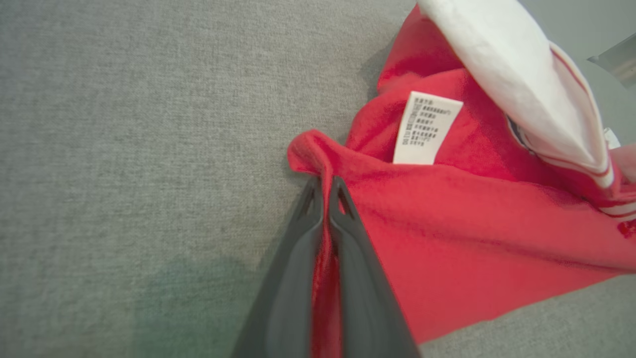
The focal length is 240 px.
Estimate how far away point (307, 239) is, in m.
0.073
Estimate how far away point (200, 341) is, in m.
0.085
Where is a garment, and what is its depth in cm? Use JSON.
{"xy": [493, 240], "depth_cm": 12.3}
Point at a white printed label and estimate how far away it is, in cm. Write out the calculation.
Pixel: (431, 111)
Edges: (417, 163), (436, 96)
Size in pixels = sqrt((436 - 417)^2 + (163 - 96)^2) = 70 px
Real size ≈ 3.1 cm
Distance = focal length * real size / size in pixels = 240 * 3.1 / 70 = 10.6 cm
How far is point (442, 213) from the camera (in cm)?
11.7
